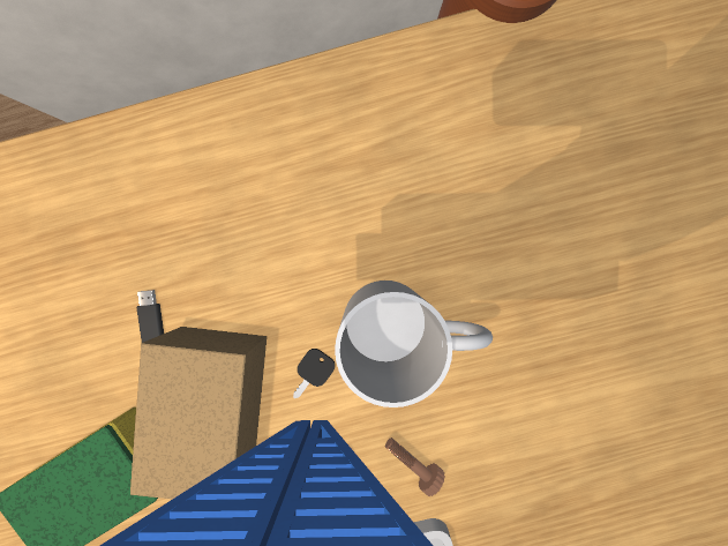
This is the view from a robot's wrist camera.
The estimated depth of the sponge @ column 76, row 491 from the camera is 10.3 inches.
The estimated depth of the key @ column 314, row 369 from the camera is 11.4 inches.
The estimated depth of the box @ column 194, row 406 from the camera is 9.4 inches.
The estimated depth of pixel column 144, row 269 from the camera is 11.3 inches.
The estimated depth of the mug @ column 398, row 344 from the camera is 11.3 inches.
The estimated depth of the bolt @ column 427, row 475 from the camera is 11.1 inches.
